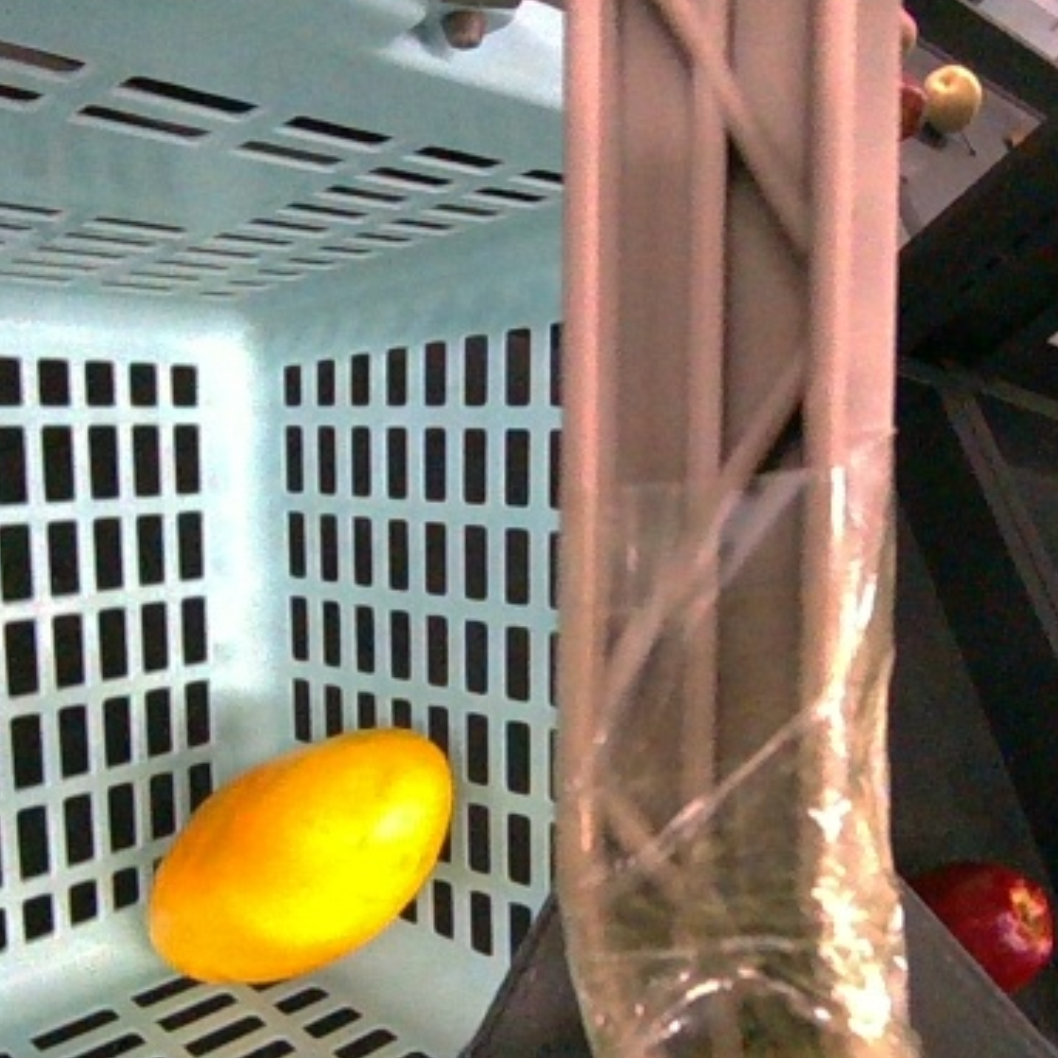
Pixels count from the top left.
[INFO] true width of the yellow mango seen at (310, 852): 5.8 cm
[INFO] estimated depth of the yellow mango seen at (310, 852): 32.2 cm
[INFO] measured depth of the red fruit seen at (1022, 937): 69.2 cm
[INFO] camera depth of the basket seen at (120, 270): 29.1 cm
[INFO] object length the yellow mango seen at (310, 852): 9.4 cm
